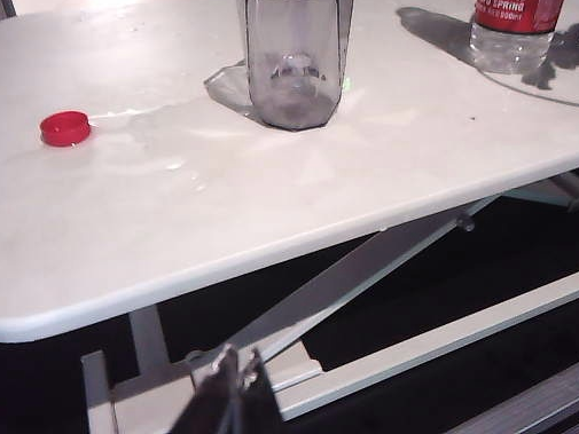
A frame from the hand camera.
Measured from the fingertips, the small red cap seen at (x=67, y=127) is 33.0 cm away.
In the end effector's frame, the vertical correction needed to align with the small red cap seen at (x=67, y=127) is 8.4 cm down.
